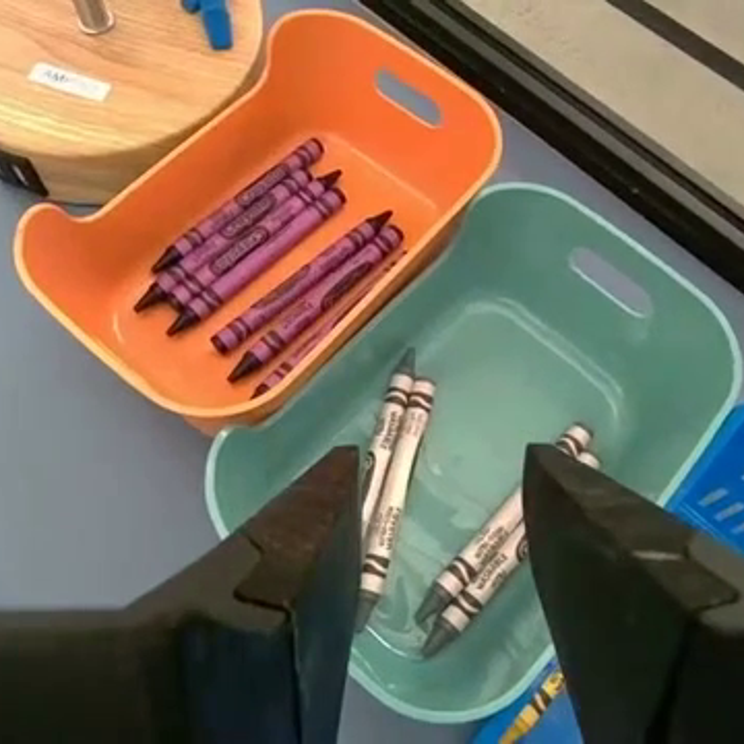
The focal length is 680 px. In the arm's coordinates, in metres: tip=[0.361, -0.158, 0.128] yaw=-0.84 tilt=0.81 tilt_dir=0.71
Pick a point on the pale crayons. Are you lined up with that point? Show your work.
Pale crayons: at (387, 466)
Going straight down, the gripper lands at: (400, 590)
Gap right in the picture ≈ -0.004 m
Gap up in the picture ≈ 0.042 m
Picture right, in the arm's axes = (cos(yaw), sin(yaw)) = (cos(-0.84), sin(-0.84)) = (0.667, -0.745)
Picture up, in the arm's axes = (-sin(yaw), cos(yaw)) = (0.745, 0.667)
Move = gap right × picture right + gap up × picture up = -0.004 × (0.667, -0.745) + 0.042 × (0.745, 0.667) = (0.029, 0.031) m
Target = tip + move = (0.361, -0.158) + (0.029, 0.031) = (0.390, -0.127) m
Length of the move = √(0.029² + 0.031²) = 0.042 m
Lined up (within 0.02 m)? 0.042 ≥ 0.02, so no
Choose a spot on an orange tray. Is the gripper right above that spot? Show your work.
Orange tray: at (370, 153)
Going straight down, the gripper lands at: (400, 590)
Gap right in the picture ≈ -0.013 m
Gap up in the picture ≈ 0.179 m
Picture right, in the arm's axes = (cos(yaw), sin(yaw)) = (cos(-0.84), sin(-0.84)) = (0.667, -0.745)
Picture up, in the arm's axes = (-sin(yaw), cos(yaw)) = (0.745, 0.667)
Move = gap right × picture right + gap up × picture up = -0.013 × (0.667, -0.745) + 0.179 × (0.745, 0.667) = (0.125, 0.129) m
Target = tip + move = (0.361, -0.158) + (0.125, 0.129) = (0.486, -0.029) m
Length of the move = √(0.125² + 0.129²) = 0.180 m
Lined up (within 0.02 m)? 0.180 ≥ 0.02, so no
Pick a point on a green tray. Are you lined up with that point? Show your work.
Green tray: at (476, 466)
Going straight down, the gripper lands at: (400, 590)
Gap right in the picture ≈ 0.027 m
Gap up in the picture ≈ 0.044 m
Picture right, in the arm's axes = (cos(yaw), sin(yaw)) = (cos(-0.84), sin(-0.84)) = (0.667, -0.745)
Picture up, in the arm's axes = (-sin(yaw), cos(yaw)) = (0.745, 0.667)
Move = gap right × picture right + gap up × picture up = 0.027 × (0.667, -0.745) + 0.044 × (0.745, 0.667) = (0.051, 0.009) m
Target = tip + move = (0.361, -0.158) + (0.051, 0.009) = (0.412, -0.149) m
Length of the move = √(0.051² + 0.009²) = 0.052 m
Lined up (within 0.02 m)? 0.052 ≥ 0.02, so no
